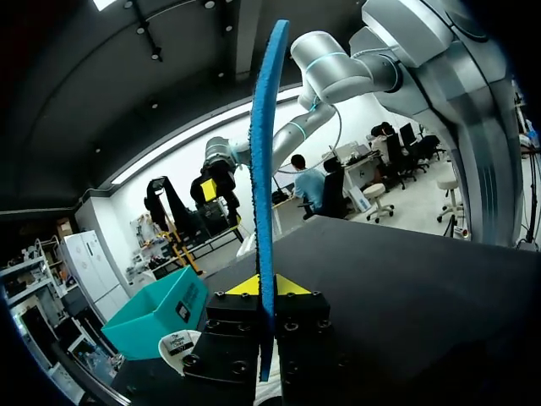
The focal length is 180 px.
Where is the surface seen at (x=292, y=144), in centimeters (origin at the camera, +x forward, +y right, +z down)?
(66.0, 9.3, -24.6)

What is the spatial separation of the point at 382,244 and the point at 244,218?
2784 mm

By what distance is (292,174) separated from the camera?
3150 mm

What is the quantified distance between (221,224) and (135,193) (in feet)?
6.543

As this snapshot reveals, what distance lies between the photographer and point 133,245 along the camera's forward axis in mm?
2802

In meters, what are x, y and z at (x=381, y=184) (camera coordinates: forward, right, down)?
(2.056, 1.520, -0.306)

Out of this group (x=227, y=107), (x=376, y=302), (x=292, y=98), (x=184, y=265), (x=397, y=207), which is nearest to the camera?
(x=376, y=302)

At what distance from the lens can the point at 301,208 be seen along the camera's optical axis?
8.941ft

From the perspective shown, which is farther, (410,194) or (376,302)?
(410,194)

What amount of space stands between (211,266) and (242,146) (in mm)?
2924

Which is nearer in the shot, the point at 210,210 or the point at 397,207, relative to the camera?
the point at 397,207

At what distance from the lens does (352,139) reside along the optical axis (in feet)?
11.454

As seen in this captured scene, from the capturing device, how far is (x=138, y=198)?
2836 mm

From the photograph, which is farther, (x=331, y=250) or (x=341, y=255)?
(x=331, y=250)

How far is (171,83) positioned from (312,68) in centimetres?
304.9

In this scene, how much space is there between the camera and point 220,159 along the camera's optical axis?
0.459 metres

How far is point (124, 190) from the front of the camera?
278.7 centimetres

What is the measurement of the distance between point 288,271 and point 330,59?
58.9cm

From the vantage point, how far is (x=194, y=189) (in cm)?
40.9

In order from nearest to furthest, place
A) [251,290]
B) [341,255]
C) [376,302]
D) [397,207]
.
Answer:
[251,290], [376,302], [341,255], [397,207]

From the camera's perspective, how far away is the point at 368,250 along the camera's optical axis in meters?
0.417

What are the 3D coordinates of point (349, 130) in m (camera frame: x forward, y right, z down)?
(3.481, 1.819, -1.735)

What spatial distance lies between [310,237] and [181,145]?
124.05 inches
